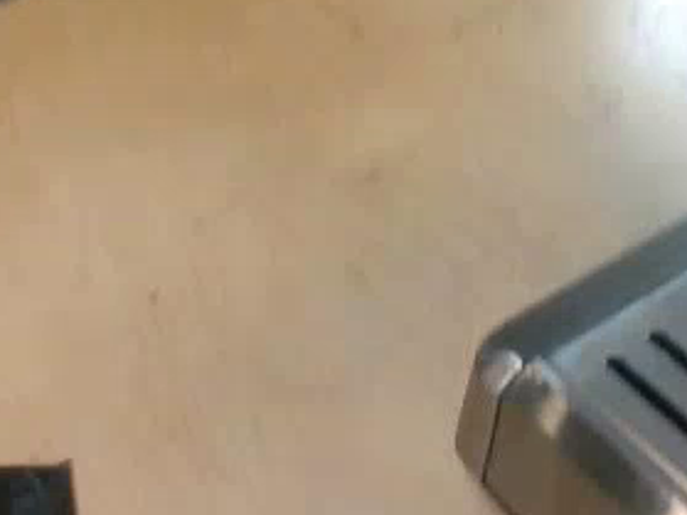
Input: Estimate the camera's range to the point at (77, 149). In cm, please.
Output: I'd say 61.9 centimeters.
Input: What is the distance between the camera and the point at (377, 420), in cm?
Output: That's 49.1 centimeters.
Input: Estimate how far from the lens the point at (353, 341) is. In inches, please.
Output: Somewhere near 20.4 inches.
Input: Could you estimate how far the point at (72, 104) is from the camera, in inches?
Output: It's about 25.3 inches away.
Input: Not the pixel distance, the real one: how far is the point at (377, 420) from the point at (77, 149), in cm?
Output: It comes to 20.1 centimeters.
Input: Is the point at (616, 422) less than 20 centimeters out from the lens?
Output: nope
